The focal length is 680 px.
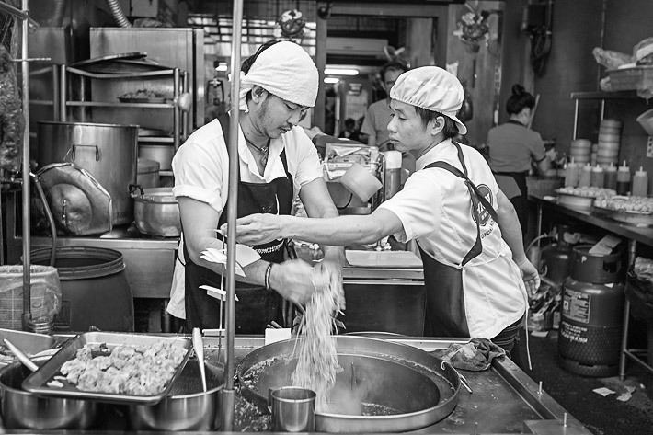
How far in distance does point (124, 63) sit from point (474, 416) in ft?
14.6

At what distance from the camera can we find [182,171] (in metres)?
2.34

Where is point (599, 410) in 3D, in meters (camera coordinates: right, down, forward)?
(1.69, 1.20, 4.25)

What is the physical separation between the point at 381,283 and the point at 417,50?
8305mm

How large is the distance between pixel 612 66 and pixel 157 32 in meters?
3.76

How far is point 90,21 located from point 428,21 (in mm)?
6156

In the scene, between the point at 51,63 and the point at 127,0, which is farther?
the point at 127,0

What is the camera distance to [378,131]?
675cm

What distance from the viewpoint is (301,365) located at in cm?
185

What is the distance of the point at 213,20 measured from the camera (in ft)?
31.1

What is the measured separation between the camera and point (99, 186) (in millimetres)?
3740

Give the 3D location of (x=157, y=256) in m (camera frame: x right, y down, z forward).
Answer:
(-0.94, 0.21, 3.80)

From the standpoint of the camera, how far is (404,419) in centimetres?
148

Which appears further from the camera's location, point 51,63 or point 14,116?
point 51,63

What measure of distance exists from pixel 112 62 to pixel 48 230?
179cm

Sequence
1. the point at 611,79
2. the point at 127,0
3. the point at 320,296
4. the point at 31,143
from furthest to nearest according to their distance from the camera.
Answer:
the point at 127,0 → the point at 611,79 → the point at 31,143 → the point at 320,296

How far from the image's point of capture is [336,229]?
212cm

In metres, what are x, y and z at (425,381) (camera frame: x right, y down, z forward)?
(0.26, 0.43, 1.81)

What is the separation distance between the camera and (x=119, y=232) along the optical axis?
4.05 m

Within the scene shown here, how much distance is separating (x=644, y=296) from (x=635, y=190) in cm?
179

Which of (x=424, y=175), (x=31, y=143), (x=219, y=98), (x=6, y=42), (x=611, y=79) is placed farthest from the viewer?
(x=219, y=98)

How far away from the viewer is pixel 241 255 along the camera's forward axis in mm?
2002

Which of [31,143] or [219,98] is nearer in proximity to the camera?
[31,143]
